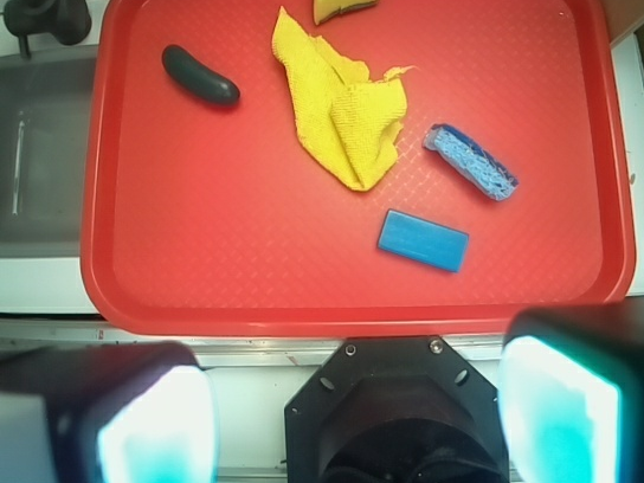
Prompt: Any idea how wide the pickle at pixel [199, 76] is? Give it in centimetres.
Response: About 2.2 cm.

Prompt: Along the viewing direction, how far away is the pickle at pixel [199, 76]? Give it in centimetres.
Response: About 28.0 cm.

